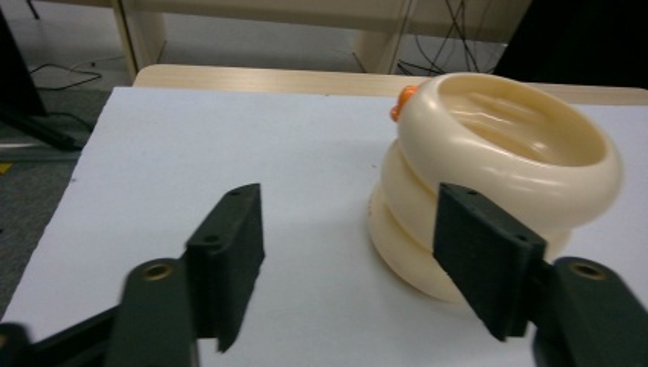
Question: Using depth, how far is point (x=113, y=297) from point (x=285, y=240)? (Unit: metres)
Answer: 0.097 m

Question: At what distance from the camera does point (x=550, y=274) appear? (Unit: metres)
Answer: 0.069 m

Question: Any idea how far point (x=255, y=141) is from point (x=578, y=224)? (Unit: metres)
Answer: 0.223 m

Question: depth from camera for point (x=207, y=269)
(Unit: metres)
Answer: 0.069 m

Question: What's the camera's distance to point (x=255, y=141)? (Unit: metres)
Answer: 0.280 m

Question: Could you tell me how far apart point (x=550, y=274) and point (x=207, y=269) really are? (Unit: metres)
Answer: 0.072 m

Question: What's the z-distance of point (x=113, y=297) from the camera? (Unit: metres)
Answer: 0.172 m

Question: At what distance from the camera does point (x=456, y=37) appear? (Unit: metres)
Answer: 1.619 m

